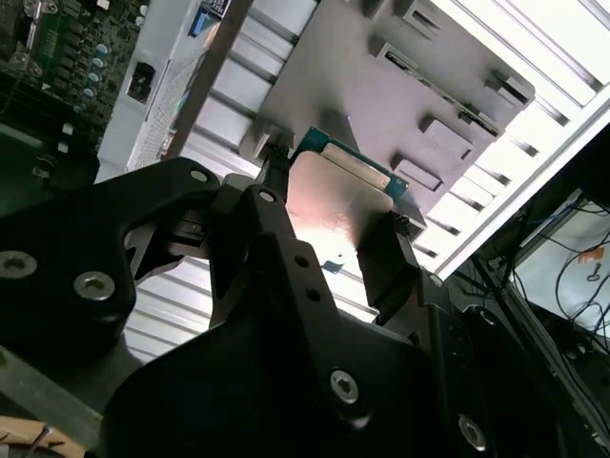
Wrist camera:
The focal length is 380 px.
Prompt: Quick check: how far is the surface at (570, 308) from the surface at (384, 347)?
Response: Looks like 74.2 in.

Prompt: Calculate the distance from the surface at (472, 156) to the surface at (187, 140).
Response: It's about 11.6 in.

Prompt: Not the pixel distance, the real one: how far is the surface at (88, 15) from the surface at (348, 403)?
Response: approx 14.2 in

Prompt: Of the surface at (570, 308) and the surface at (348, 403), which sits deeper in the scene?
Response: The surface at (570, 308).

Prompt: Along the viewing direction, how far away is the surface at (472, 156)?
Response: The depth is 15.5 in.

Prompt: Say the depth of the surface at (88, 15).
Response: 11.8 in or so.

